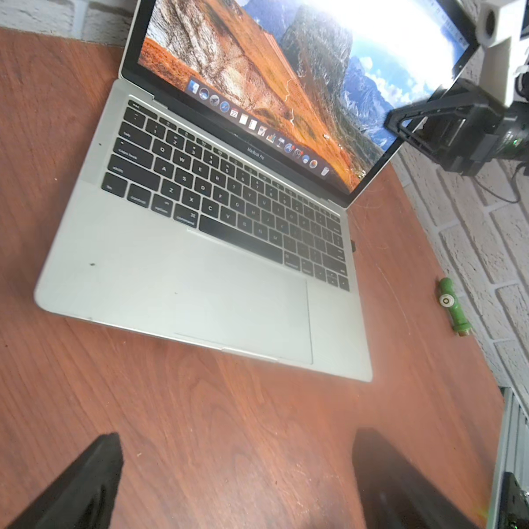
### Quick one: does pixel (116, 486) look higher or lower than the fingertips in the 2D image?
Lower

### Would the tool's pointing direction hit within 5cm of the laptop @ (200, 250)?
Yes

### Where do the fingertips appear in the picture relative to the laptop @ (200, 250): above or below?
Below

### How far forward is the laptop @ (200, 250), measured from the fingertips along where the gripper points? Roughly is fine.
7in

